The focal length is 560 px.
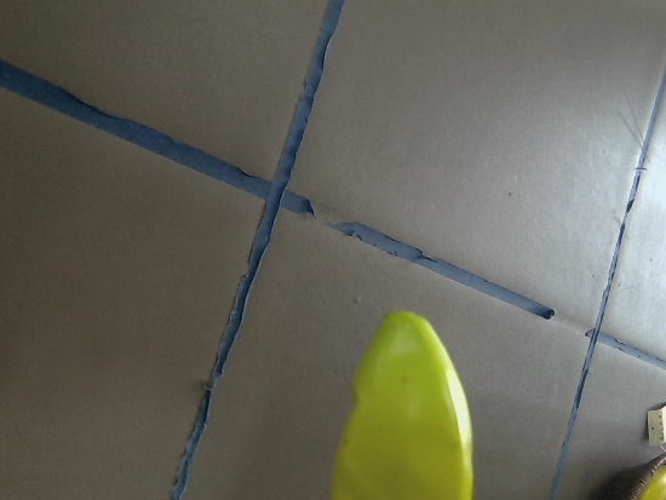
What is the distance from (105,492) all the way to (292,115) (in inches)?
8.47

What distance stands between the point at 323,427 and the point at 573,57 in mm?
366

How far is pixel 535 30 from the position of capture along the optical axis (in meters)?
0.437

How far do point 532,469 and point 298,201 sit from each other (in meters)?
0.358

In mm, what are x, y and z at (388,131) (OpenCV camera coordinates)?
(35, -75, 358)

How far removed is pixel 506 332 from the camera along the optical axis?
1.513 ft

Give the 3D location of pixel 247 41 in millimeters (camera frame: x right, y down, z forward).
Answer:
(-44, -108, 293)

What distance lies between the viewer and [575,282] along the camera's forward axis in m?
0.519

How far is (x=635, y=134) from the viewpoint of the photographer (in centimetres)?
55.3

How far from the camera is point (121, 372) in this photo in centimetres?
27.4

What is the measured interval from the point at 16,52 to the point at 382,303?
24.3 centimetres

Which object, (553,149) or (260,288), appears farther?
(553,149)

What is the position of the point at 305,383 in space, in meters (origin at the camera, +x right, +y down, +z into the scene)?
(-0.016, 0.081, 0.342)

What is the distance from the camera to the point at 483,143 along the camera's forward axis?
41.5 cm

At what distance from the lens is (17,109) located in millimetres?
236

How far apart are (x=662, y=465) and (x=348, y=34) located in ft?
1.875

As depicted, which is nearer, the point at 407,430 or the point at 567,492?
the point at 407,430

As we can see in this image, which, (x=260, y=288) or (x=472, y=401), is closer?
(x=260, y=288)

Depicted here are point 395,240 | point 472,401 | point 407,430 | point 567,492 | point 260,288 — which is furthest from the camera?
point 567,492

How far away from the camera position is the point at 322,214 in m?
0.335

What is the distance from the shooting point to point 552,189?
0.477m

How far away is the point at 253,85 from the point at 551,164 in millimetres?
285

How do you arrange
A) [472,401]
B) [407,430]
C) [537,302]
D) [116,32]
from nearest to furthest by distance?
[407,430] → [116,32] → [472,401] → [537,302]
